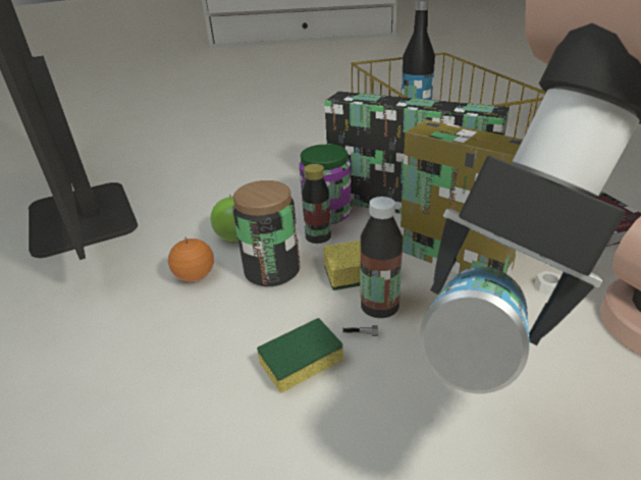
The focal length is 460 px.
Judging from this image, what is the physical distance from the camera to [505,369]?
0.307 meters

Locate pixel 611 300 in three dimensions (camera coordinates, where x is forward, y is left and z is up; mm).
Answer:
(561, -364, -75)

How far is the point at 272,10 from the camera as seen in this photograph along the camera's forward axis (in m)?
2.101

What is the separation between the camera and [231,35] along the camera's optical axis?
2.126 m

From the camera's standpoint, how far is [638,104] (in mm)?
279

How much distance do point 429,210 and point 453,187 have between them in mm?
57

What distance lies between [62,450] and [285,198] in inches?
14.51

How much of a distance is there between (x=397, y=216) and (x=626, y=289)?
368mm

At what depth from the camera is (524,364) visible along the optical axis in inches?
12.01

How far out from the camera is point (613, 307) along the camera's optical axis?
552 millimetres

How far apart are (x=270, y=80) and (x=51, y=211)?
0.974 metres

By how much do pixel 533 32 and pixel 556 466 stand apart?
387mm

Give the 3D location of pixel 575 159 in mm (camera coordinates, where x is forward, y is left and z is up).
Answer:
(297, -169, 54)

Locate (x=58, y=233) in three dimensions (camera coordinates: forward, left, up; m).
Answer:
(0.811, 0.450, 0.011)

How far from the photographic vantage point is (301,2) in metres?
2.040

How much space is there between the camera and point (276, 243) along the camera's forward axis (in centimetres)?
63.0

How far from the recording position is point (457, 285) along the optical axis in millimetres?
341

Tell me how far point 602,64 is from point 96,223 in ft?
2.634
